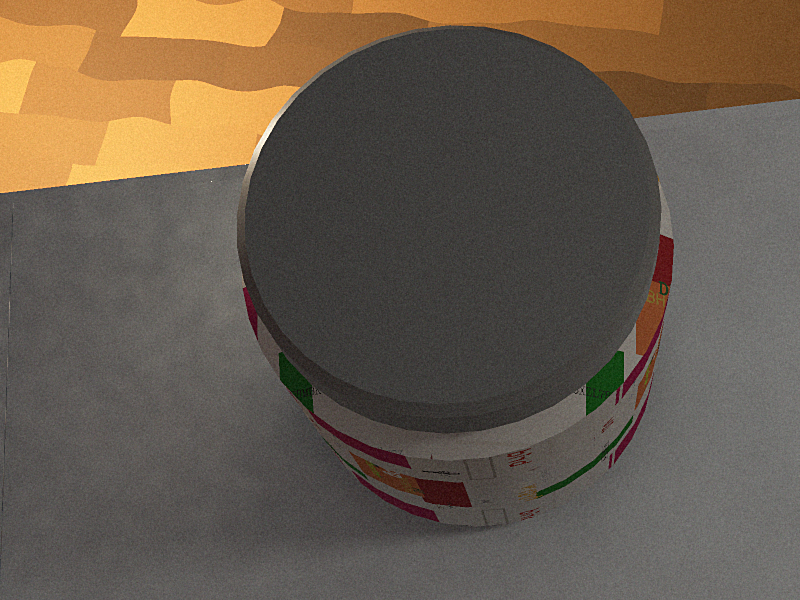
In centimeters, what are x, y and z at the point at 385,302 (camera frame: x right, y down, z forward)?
(-0.3, 0.0, 23.9)

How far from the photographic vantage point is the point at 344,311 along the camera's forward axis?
0.24 m

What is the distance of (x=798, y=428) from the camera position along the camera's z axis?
1.039ft

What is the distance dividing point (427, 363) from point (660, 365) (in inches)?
4.31

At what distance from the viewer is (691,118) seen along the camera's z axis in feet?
1.14

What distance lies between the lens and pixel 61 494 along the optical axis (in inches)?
13.14

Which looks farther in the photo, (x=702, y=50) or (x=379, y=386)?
(x=702, y=50)

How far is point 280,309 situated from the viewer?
24.1 centimetres

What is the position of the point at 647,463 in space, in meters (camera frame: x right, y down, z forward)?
(0.059, 0.039, 0.318)

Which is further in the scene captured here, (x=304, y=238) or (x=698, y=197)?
(x=698, y=197)

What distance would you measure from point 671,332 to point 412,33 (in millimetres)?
113

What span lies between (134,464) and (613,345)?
146mm

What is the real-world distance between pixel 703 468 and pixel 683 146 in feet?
0.28

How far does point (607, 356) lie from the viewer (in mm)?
239

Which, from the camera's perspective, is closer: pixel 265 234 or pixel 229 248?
pixel 265 234

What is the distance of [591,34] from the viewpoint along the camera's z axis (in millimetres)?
875

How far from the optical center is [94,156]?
89.1 centimetres

